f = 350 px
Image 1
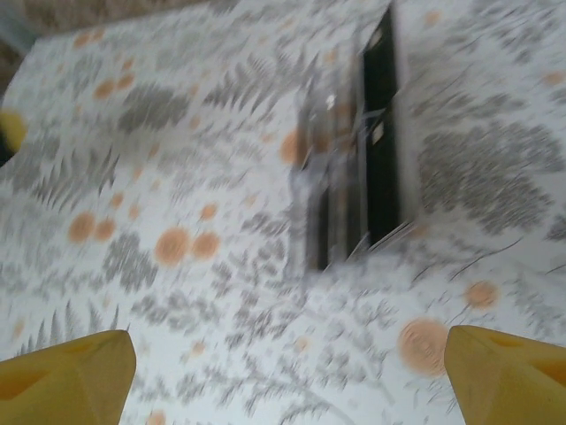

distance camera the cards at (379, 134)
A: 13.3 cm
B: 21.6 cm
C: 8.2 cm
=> B: 21.6 cm
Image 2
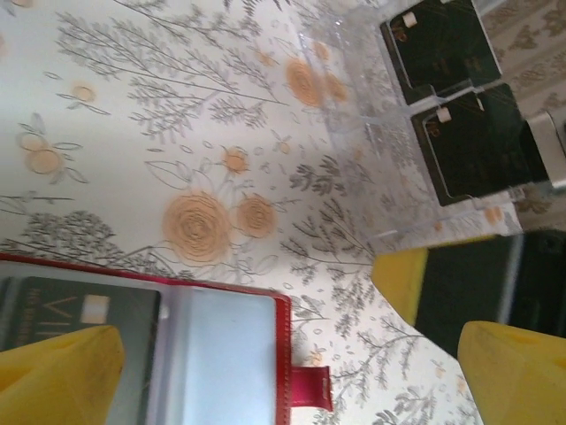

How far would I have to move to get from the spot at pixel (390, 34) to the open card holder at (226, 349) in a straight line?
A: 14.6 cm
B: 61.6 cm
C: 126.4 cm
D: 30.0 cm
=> D: 30.0 cm
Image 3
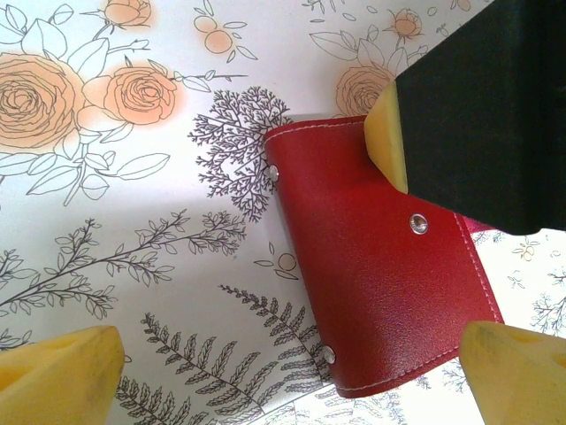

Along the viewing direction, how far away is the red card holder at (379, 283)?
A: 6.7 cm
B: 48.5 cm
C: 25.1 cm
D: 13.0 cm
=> D: 13.0 cm
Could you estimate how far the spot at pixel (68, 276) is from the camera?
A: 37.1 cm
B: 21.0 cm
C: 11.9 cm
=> C: 11.9 cm
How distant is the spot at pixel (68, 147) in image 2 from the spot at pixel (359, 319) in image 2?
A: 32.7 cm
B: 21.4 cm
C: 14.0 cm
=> B: 21.4 cm
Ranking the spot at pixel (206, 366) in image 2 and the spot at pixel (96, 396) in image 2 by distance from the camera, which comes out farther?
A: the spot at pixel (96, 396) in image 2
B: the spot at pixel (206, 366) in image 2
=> B: the spot at pixel (206, 366) in image 2
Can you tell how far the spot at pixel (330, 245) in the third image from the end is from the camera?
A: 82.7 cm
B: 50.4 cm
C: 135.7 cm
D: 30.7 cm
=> D: 30.7 cm
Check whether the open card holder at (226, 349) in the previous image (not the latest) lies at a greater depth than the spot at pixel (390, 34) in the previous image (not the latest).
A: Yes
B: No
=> B: No
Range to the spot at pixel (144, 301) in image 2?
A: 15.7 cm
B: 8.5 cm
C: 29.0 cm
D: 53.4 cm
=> A: 15.7 cm
